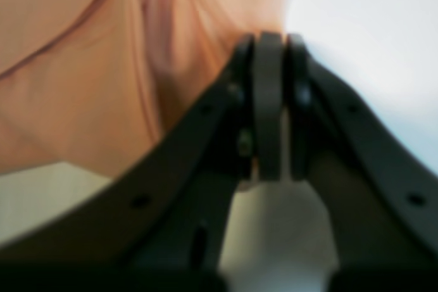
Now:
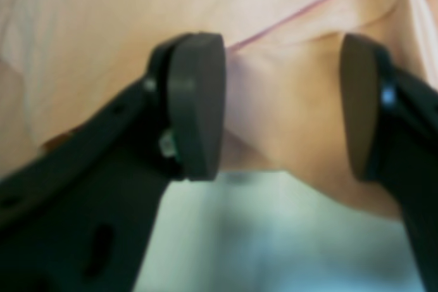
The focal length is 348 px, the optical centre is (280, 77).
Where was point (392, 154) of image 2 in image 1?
on the gripper
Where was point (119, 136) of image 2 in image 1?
on the gripper
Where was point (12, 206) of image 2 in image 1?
on the gripper
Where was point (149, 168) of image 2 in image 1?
on the gripper
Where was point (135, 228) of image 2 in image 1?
on the gripper
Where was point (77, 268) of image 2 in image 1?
on the gripper
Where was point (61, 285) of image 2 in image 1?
on the gripper
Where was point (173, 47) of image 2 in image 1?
on the gripper
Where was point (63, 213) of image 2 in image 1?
on the gripper
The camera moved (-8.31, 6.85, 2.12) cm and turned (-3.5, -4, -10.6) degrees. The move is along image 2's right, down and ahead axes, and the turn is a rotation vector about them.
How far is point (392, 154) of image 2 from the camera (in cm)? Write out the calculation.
Same point in image 1: it moves with the camera, so can't triangulate
Depth ≈ 8.7 cm
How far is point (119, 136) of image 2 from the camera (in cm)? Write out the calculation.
Same point in image 1: it moves with the camera, so can't triangulate
Depth ≈ 7.4 cm
